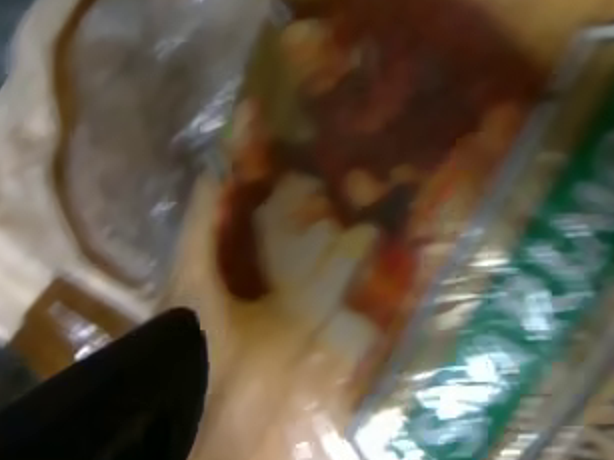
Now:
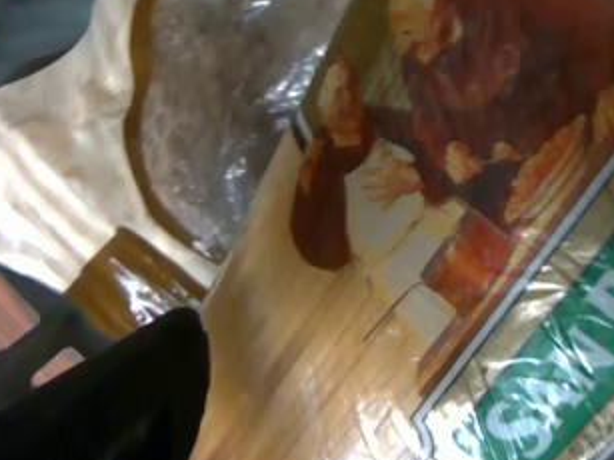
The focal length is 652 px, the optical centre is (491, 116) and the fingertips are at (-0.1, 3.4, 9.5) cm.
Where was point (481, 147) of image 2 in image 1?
[380, 171]
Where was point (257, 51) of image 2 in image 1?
[174, 87]
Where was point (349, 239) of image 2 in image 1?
[266, 269]
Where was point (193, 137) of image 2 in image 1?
[119, 176]
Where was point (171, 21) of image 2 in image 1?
[89, 63]
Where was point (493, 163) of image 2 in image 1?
[394, 185]
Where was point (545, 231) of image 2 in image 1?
[448, 245]
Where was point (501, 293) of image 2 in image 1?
[413, 308]
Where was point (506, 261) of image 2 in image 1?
[416, 277]
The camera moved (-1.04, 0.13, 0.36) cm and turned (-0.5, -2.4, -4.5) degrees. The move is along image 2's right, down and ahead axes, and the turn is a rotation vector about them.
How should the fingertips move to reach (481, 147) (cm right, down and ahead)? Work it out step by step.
Same point in image 1: (380, 171)
Lens distortion: small
With the camera's turn undone = (380, 171) rotated by (0.5, 2.4, 4.5) degrees = (404, 157)
Shift in x = 404 - 481 = -77 px
Pixels from centre = 404 - 491 = -87 px
Depth = (focal length * move right - pixels from centre * move ahead) / shift = (652 * (-1.04) - (-87) * 0.36) / (-77) = (-678.08 - (-31.32)) / (-77) = -646.76 / (-77) = 8.4 cm
Right of the camera = (x - centre x) * depth / focal length = (481 - 491) * 8.4 / 652 = -0.1 cm
Down from the camera = (y - centre y) * depth / focal length = (147 - 116) * 8.4 / 652 = 0.4 cm
From the fingertips = (right, down, depth) - fingertips = (-0.1, 0.4, 8.4) - (-0.1, 3.4, 9.5) = (0.0, -3.0, -1.1) cm
Between the fingers? no
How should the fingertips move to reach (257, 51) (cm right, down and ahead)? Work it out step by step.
Same point in image 1: (174, 87)
Lens distortion: small
With the camera's turn undone = (174, 87) rotated by (0.5, 2.4, 4.5) degrees = (210, 59)
Shift in x = 210 - 257 = -47 px
Pixels from centre = 210 - 491 = -281 px
Depth = (focal length * move right - pixels from centre * move ahead) / shift = (652 * (-1.04) - (-281) * 0.36) / (-47) = (-678.08 - (-101.16)) / (-47) = -576.92 / (-47) = 12.3 cm
Right of the camera = (x - centre x) * depth / focal length = (257 - 491) * 12.3 / 652 = -4.4 cm
Down from the camera = (y - centre y) * depth / focal length = (51 - 116) * 12.3 / 652 = -1.2 cm
From the fingertips = (right, down, depth) - fingertips = (-4.4, -1.2, 12.3) - (-0.1, 3.4, 9.5) = (-4.3, -4.6, 2.8) cm
Between the fingers? no
